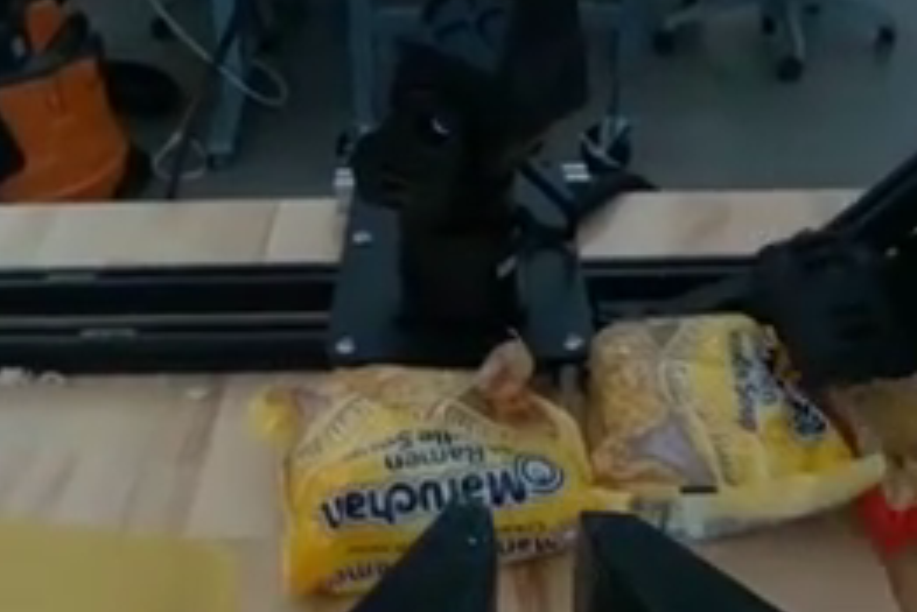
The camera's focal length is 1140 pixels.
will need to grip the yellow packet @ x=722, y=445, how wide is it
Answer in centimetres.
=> Looks like 9.0 centimetres.
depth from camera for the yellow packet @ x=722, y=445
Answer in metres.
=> About 0.422 metres.
